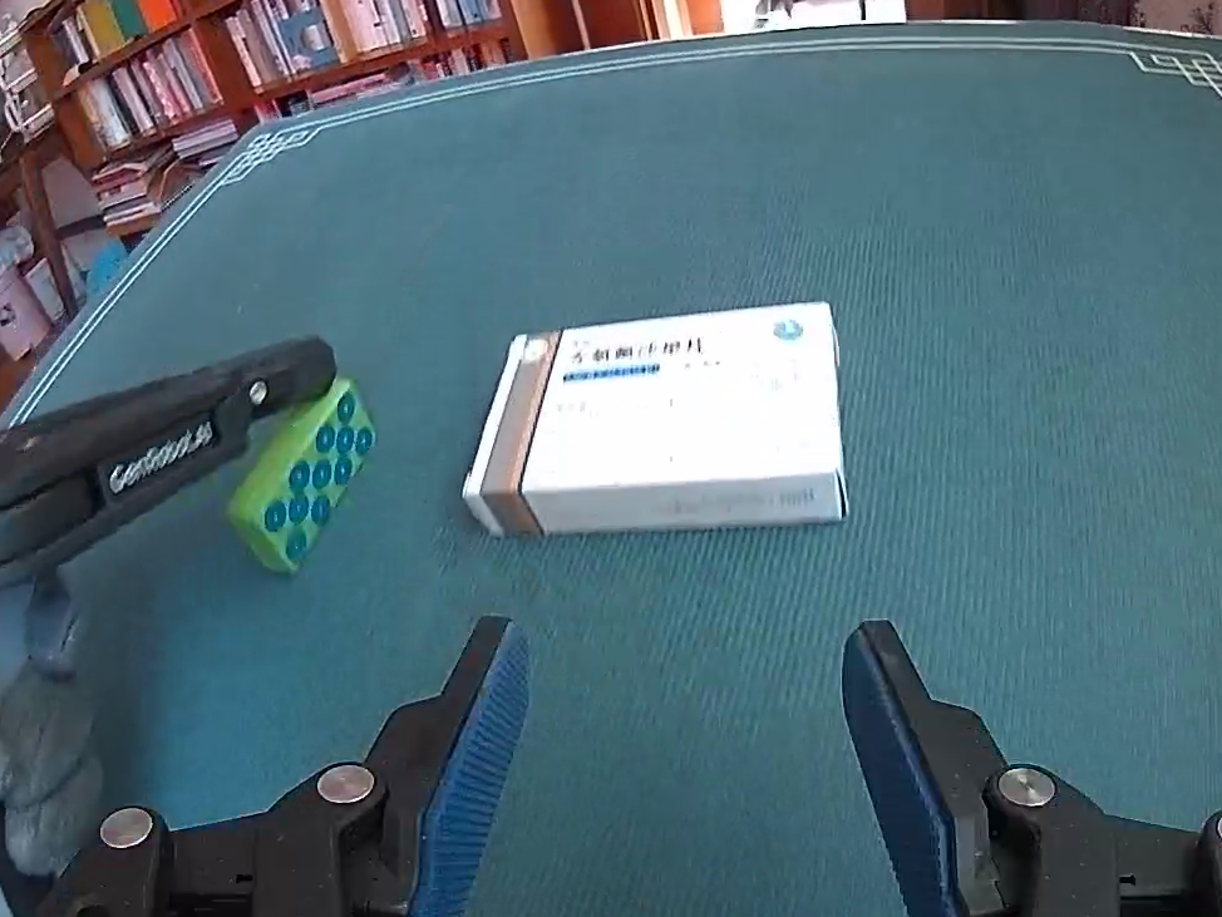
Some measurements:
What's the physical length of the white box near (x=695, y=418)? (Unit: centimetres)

10.0 cm

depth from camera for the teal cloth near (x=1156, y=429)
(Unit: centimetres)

19.3 cm

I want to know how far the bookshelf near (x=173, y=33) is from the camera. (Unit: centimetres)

137.1 cm

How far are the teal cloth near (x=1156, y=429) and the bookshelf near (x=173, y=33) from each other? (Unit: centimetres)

203.4 cm

